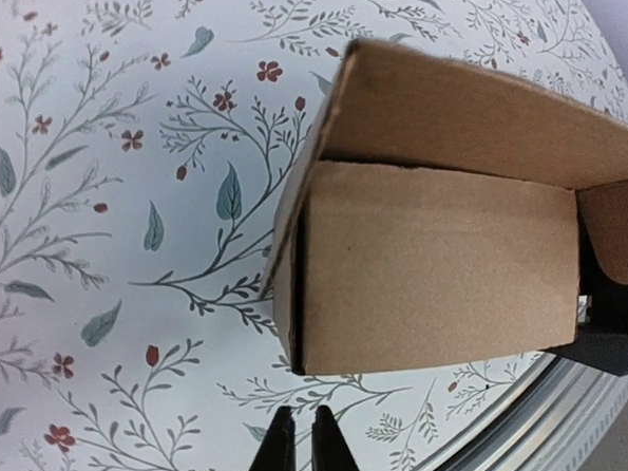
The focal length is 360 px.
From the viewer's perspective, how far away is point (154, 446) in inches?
6.45

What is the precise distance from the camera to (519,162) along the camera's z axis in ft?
0.281

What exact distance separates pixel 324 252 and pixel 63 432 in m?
0.189

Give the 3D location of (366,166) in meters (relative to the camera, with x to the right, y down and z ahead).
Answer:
(0.014, -0.019, 0.095)

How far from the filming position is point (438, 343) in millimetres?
99

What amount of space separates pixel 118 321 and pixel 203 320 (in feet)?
0.154

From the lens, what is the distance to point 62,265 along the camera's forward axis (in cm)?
16.3

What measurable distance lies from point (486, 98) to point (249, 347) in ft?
0.558

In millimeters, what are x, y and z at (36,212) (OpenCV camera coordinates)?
(-156, -13, 161)

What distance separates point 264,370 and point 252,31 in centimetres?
21.0

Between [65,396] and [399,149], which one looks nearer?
[399,149]

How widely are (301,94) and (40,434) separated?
262 mm

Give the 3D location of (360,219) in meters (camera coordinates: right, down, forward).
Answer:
(0.012, -0.004, 0.095)

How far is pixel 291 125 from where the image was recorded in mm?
208

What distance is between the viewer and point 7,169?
0.157 m

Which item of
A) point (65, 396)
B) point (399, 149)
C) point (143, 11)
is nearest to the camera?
point (399, 149)

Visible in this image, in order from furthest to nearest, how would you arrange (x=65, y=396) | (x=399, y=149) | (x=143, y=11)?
(x=143, y=11)
(x=65, y=396)
(x=399, y=149)

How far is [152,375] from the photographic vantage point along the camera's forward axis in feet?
0.557

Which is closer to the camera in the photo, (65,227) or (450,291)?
(450,291)

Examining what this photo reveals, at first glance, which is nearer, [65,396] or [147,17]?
[65,396]

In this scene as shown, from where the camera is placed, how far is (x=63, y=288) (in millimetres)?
161

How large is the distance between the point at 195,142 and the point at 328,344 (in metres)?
0.146

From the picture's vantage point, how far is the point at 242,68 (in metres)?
0.204
